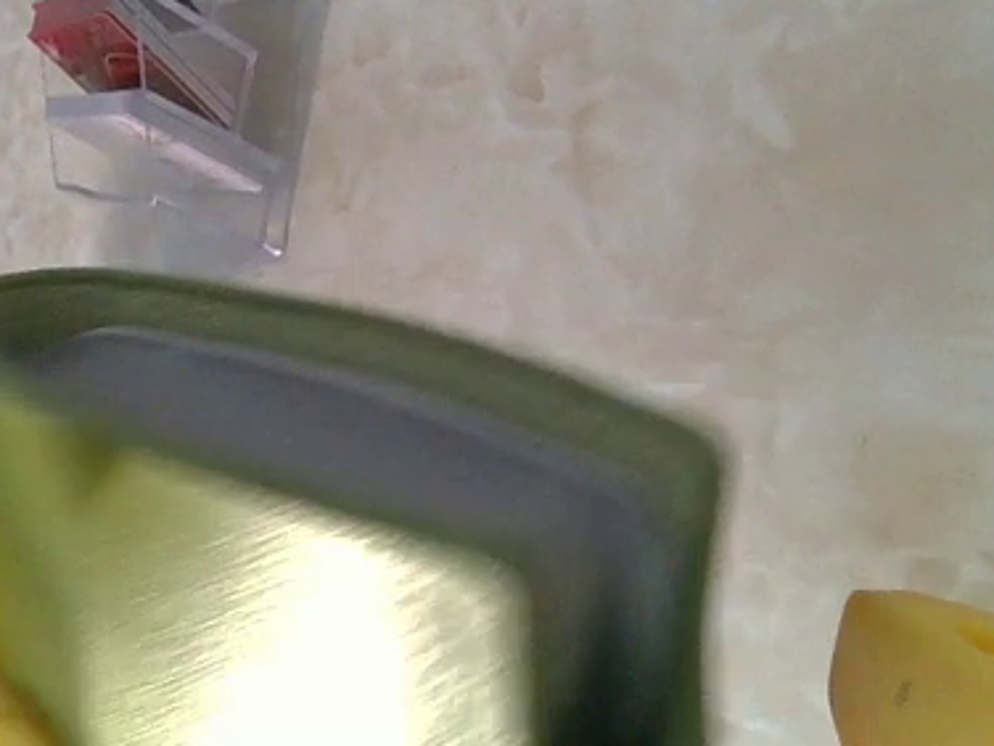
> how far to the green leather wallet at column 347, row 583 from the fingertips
around 1.1 centimetres
